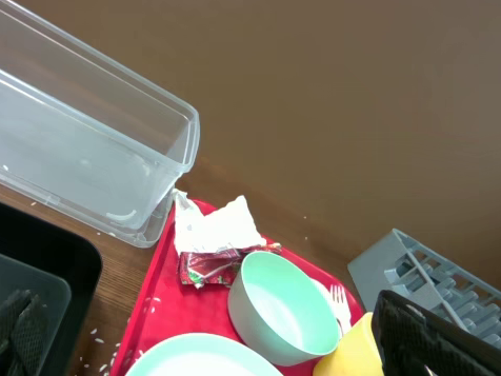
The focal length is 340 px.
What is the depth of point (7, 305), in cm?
8.0
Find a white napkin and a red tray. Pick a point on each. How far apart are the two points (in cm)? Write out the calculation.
White napkin: pixel (217, 232), depth ≈ 39.9 cm
Red tray: pixel (178, 309), depth ≈ 32.2 cm
Offset in the image plane ≈ 7.3 cm
Depth offset = 39.9 - 32.2 = 7.7 cm
Total distance = √(offset in the image plane² + depth offset²) = √(7.3² + 7.7²) = 10.6 cm
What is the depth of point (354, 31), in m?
0.521
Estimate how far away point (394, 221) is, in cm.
69.0
